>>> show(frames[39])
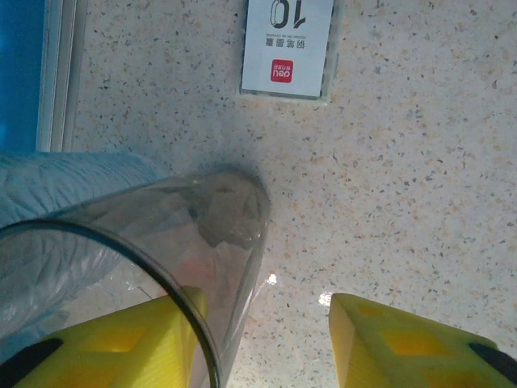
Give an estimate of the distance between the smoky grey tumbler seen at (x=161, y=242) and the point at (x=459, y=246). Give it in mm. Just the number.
184
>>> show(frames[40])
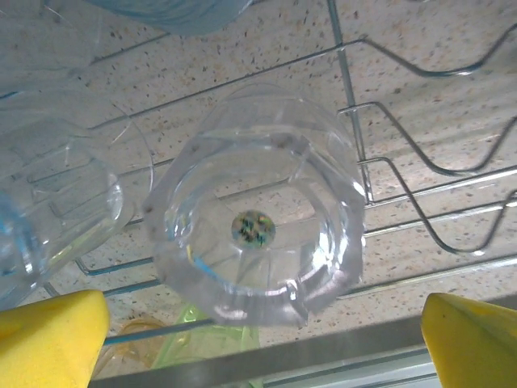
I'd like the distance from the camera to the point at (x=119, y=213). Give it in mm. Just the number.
222
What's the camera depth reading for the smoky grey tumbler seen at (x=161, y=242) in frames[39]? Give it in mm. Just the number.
83
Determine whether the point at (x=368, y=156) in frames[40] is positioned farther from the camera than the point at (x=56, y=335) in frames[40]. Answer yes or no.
Yes.
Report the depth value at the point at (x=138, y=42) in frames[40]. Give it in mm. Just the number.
178
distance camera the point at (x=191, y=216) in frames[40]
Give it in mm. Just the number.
93
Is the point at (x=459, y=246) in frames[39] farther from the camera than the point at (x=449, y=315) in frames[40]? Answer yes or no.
Yes.
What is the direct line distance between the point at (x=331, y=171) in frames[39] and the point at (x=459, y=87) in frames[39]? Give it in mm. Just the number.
82
